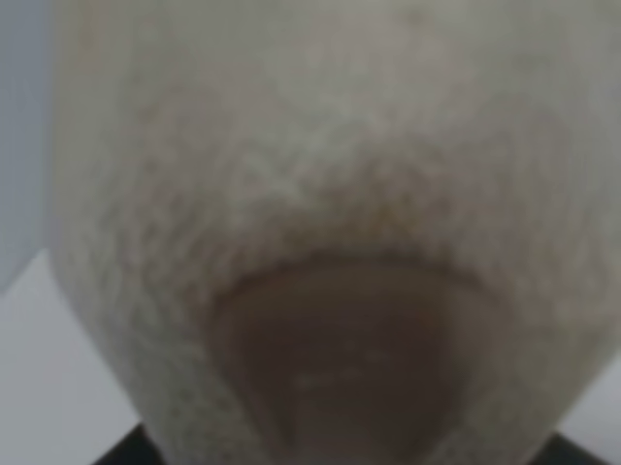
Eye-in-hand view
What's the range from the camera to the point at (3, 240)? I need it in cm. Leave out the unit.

22.6

